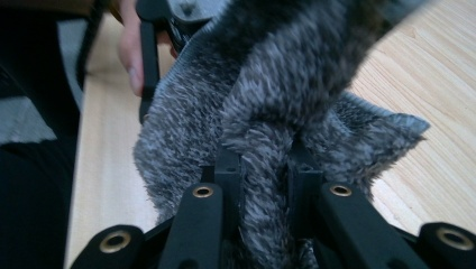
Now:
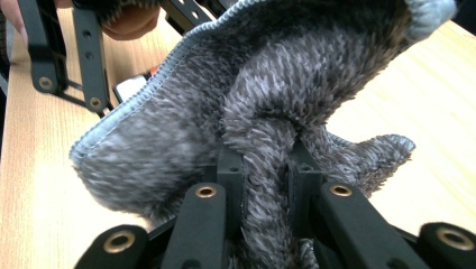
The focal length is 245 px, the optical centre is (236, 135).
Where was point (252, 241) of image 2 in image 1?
moved
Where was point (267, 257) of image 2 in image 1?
moved
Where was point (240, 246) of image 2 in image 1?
moved
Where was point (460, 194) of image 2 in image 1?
out of view
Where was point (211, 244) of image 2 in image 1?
on the gripper
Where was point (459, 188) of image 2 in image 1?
out of view
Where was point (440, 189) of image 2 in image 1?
out of view
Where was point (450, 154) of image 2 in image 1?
out of view
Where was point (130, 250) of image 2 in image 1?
on the gripper
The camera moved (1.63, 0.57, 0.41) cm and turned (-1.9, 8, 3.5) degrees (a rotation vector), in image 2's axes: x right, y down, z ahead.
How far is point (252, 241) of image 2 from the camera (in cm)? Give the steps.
In image 1: it moved, so can't triangulate
Depth by eye ≈ 7.7 cm
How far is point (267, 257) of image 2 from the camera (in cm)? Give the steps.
In image 1: it moved, so can't triangulate
Depth by eye ≈ 7.6 cm
